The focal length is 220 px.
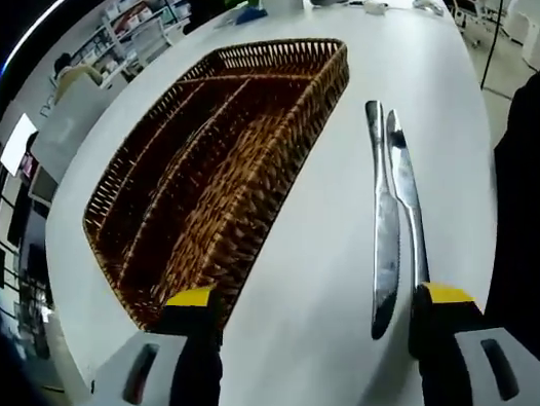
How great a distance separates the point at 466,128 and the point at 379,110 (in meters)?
0.104

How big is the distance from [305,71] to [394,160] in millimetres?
186

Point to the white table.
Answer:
(311, 355)

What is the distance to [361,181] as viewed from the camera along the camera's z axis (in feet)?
0.546

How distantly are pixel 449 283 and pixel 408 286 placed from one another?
33mm

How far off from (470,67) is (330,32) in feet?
0.930

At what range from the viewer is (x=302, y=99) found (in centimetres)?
16.2

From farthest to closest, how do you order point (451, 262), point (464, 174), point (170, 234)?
point (170, 234) → point (464, 174) → point (451, 262)

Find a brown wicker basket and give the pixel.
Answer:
(282, 178)

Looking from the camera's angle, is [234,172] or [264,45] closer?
[234,172]

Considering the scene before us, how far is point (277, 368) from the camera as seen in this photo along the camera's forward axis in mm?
124

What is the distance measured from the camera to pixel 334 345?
11.9cm

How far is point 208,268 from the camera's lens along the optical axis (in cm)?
12.8

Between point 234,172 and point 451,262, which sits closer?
point 451,262

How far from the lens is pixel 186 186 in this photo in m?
0.198

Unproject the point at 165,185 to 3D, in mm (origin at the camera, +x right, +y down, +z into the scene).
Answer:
(-94, -14, 177)

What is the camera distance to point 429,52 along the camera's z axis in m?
0.222

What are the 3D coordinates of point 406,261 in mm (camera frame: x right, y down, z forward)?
(94, 43, 127)

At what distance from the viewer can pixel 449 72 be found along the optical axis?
190 millimetres
